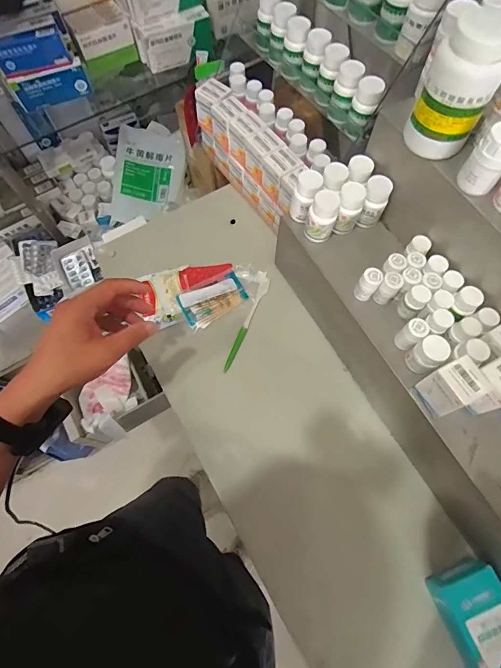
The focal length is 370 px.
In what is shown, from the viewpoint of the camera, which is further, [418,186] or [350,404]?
[350,404]

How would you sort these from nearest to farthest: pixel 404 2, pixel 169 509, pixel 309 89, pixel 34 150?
pixel 404 2 → pixel 309 89 → pixel 169 509 → pixel 34 150

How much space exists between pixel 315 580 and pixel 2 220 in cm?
98.3

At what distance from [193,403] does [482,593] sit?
1.374 feet

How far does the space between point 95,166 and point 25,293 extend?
38.0cm

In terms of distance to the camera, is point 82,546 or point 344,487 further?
point 344,487

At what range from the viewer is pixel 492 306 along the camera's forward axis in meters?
0.430

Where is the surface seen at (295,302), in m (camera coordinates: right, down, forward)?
(0.076, -0.054, 0.620)

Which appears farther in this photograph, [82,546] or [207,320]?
[207,320]

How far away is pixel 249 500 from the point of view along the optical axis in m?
0.524

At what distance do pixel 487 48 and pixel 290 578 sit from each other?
2.012ft

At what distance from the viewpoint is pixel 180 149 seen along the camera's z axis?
3.050ft

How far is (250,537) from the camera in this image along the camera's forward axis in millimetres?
508

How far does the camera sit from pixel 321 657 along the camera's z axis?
0.442 meters

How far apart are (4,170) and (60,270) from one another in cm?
22.9

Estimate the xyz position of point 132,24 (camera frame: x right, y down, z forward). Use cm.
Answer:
(-22.8, -59.8, 69.7)

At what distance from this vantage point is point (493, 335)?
40.0 centimetres

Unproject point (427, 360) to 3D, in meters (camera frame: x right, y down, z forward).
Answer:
(0.197, 0.029, 0.412)

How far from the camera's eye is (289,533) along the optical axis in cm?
51.1

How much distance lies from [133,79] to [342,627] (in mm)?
1343

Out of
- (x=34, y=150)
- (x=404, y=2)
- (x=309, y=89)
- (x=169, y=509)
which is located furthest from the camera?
(x=34, y=150)

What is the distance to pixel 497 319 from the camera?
0.422m

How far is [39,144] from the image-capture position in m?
0.906
